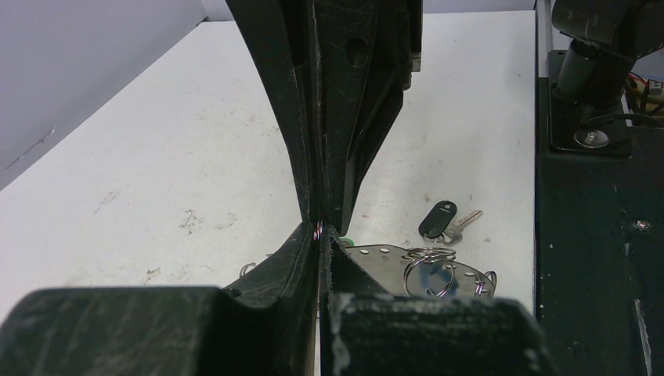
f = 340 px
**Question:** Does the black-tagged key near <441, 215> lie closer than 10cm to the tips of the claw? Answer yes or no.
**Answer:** No.

